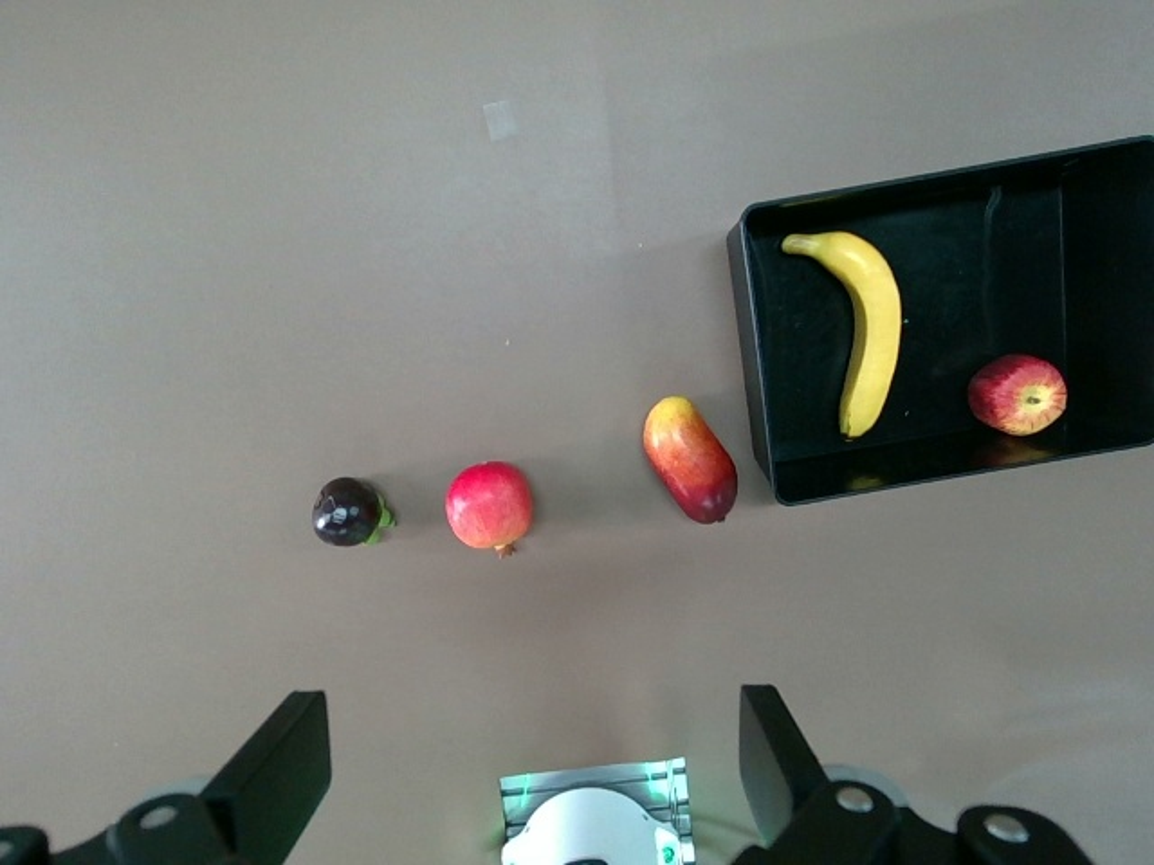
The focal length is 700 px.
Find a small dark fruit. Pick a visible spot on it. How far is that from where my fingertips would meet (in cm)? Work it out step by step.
Where the fingertips would meet: at (538, 704), depth ~ 16.4 cm
Small dark fruit: at (348, 512), depth ~ 61.6 cm
Ahead = object depth - fingertip depth = 61.6 - 16.4 = 45.2 cm
Right of the fingertips ~ -19.6 cm
Down from the fingertips ~ 0.2 cm
Straight-line distance = sqrt(ahead**2 + right**2 + down**2) = sqrt(45.2**2 + (-19.6)**2 + 0.2**2) = 49.3 cm
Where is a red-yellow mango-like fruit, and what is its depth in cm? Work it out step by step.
Pixel: (691, 458)
Edges: (653, 407), (727, 514)
Size in the image = sqrt((727 - 653)**2 + (514 - 407)**2) = 130 px
True size ~ 11.6 cm
Distance = focal length * true size / size in the image = 700 * 11.6 / 130 = 62.5 cm
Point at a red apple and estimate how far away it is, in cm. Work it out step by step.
Pixel: (1019, 393)
Edges: (1017, 355), (1017, 437)
Size in the image = 437 - 355 = 82 px
True size ~ 7.1 cm
Distance = focal length * true size / size in the image = 700 * 7.1 / 82 = 60.6 cm
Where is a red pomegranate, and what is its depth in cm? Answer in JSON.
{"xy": [489, 505], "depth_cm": 60.6}
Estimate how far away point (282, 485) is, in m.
0.666
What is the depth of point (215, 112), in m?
0.596
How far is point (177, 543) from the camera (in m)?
0.677
